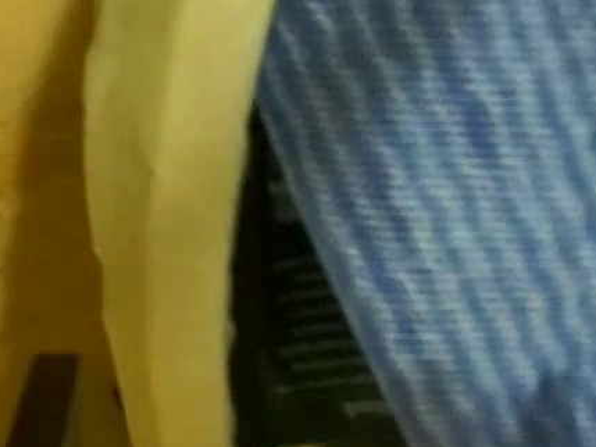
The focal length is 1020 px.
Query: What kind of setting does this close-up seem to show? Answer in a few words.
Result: Beside a yellowish, paper-like edge
Query: How far away does point 188,229 sit from the point where this was shot? Measure in centimeters. Round it. Number only.
Result: 18
Query: What's the distance to the striped cloth @ 595,124 from the camera position? Measure in centimeters. Round it. Number only.
Result: 19
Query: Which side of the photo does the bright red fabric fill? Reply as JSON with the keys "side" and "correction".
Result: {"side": "right", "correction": "The fabric is blue, not red."}
Query: What's the camera's distance to point 334,106? Measure in centimeters. Round it. Number only.
Result: 18
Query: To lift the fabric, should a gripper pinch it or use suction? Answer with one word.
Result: Pinch
